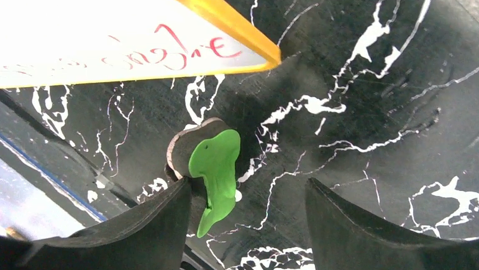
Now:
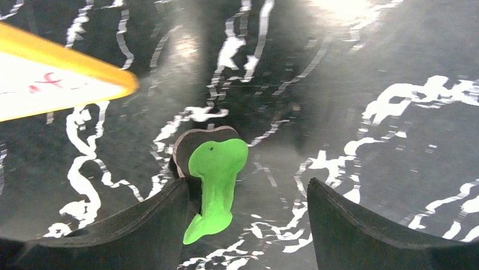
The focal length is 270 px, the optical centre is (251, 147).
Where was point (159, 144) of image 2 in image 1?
[264, 128]
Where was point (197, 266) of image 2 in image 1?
[271, 255]
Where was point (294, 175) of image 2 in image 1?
[410, 196]
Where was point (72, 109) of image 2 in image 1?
[194, 78]
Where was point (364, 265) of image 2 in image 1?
on the gripper
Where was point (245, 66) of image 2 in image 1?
[385, 59]
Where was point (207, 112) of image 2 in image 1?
[324, 104]
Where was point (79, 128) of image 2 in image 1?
[194, 98]
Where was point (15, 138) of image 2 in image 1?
[143, 97]
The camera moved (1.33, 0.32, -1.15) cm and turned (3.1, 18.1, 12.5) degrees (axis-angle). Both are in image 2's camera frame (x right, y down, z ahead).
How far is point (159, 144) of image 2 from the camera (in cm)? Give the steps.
Same point in image 1: (264, 128)
Lens distortion: small
Without the rotation = (264, 128) rotated by (-3.1, -18.1, -12.5) degrees = (175, 149)
Shift in x = 175 - 159 = 16 px
Pixels from centre = 175 - 251 = -76 px
Depth = (focal length × move right - pixels from centre × move ahead) / shift = (270 × 1.33 - (-76) × (-1.15)) / 16 = (359.1 - 87.4) / 16 = 271.7 / 16 = 17.0 cm
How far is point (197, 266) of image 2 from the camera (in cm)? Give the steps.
Same point in image 1: (271, 255)
Lens distortion: small
Without the rotation = (271, 255) rotated by (-3.1, -18.1, -12.5) degrees = (210, 276)
Shift in x = 210 - 197 = 13 px
Pixels from centre = 210 - 251 = -41 px
Depth = (focal length × move right - pixels from centre × move ahead) / shift = (270 × 1.33 - (-41) × (-1.15)) / 13 = (359.1 - 47.15) / 13 = 311.95 / 13 = 24.0 cm
